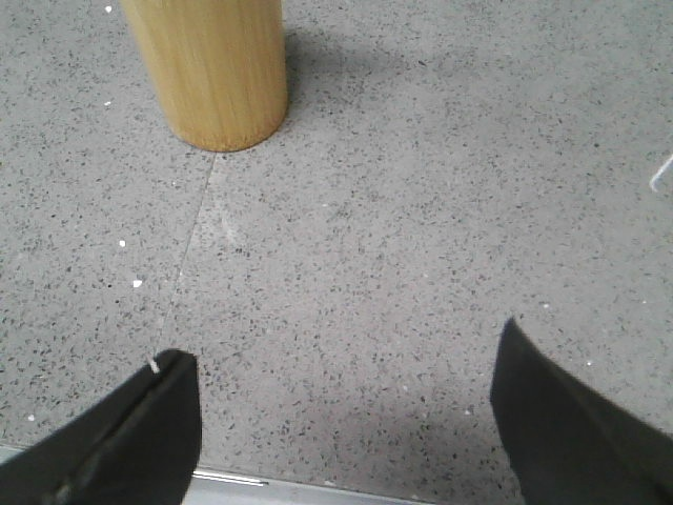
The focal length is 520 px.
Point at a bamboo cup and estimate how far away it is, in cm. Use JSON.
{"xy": [211, 68], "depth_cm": 26.6}
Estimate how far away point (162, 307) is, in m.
0.28
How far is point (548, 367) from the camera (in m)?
0.10
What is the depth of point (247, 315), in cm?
27.5
